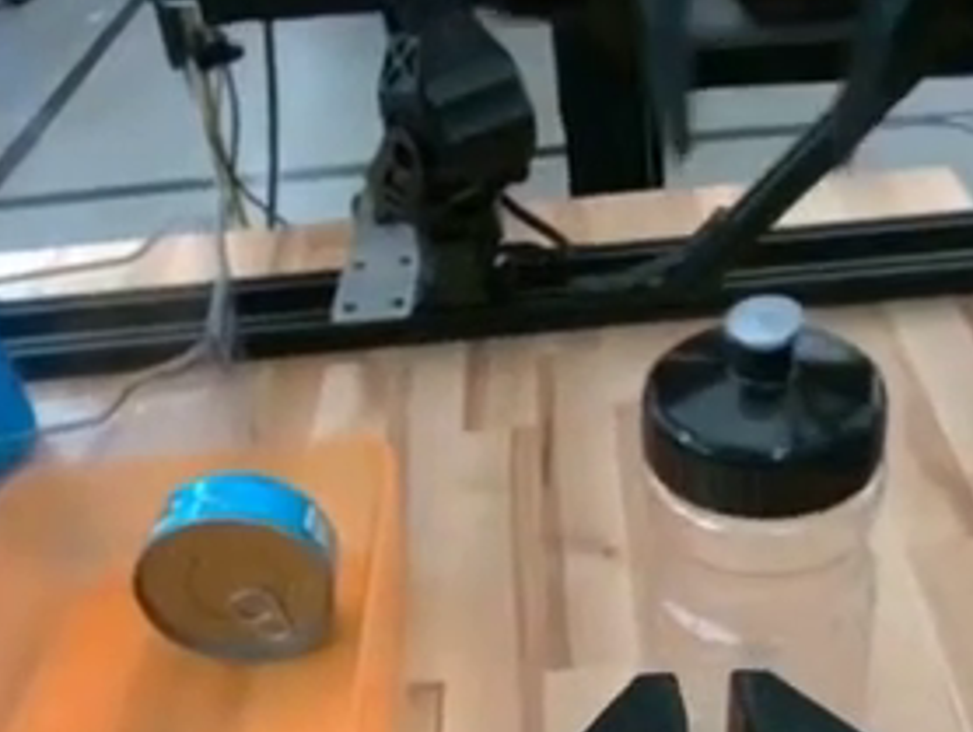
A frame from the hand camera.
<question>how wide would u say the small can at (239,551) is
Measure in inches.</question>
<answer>3.2 inches</answer>
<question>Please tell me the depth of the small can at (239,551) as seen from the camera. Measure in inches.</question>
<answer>19.0 inches</answer>
